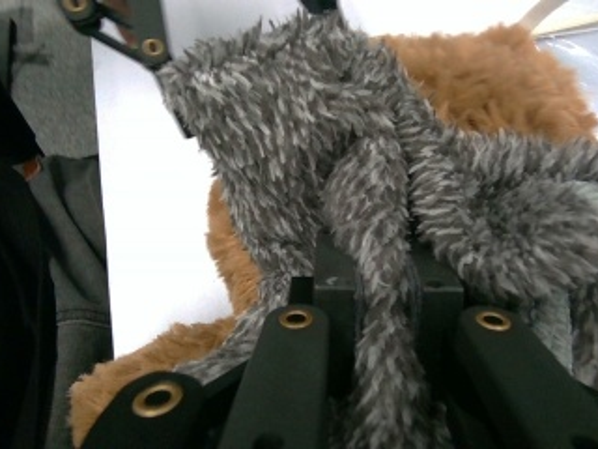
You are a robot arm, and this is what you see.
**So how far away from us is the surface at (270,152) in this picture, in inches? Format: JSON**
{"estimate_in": 4.0}

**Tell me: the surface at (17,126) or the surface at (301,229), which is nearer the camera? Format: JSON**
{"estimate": "surface at (301,229)"}

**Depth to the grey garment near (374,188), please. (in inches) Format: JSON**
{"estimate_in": 3.5}

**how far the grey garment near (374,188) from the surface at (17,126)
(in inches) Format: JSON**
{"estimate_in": 19.5}

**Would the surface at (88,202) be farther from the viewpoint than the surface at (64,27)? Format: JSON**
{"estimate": false}

